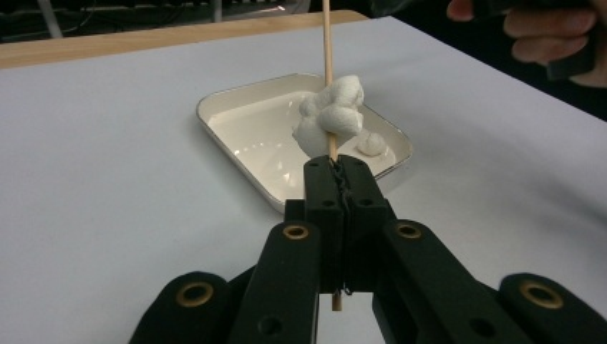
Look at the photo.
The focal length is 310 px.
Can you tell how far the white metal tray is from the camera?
11.2in.
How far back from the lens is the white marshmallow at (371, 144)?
Around 11.1in.
